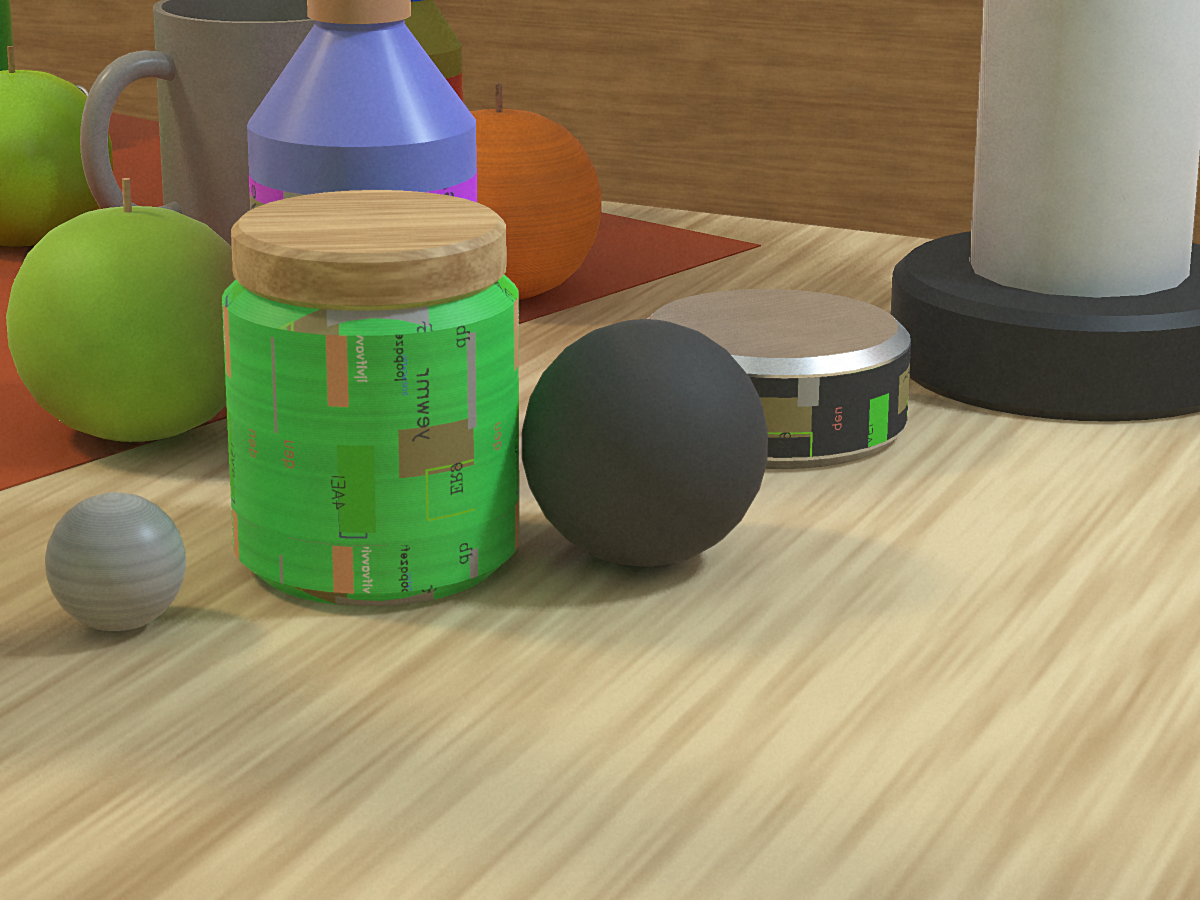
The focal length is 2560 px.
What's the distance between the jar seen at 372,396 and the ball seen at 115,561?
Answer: about 3.0 inches
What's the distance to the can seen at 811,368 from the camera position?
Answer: about 30.0 inches
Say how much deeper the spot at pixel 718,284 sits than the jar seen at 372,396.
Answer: about 12.8 inches
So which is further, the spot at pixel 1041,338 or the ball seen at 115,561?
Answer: the spot at pixel 1041,338
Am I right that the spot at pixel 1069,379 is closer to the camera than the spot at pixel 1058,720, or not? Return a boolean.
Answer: false
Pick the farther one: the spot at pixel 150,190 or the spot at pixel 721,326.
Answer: the spot at pixel 150,190
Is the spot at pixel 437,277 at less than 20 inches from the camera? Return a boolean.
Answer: false
